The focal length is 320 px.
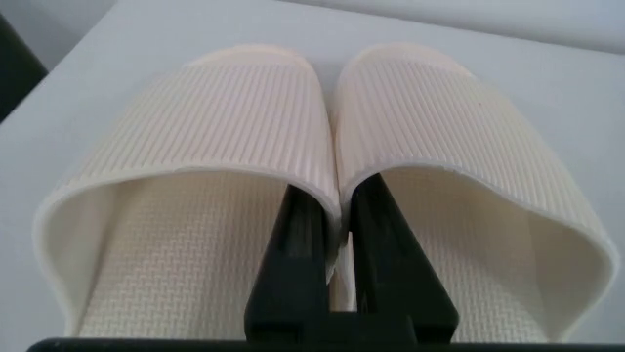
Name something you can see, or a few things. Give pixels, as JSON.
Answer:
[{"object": "cream slippers", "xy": [234, 127]}]

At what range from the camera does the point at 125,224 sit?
143 millimetres
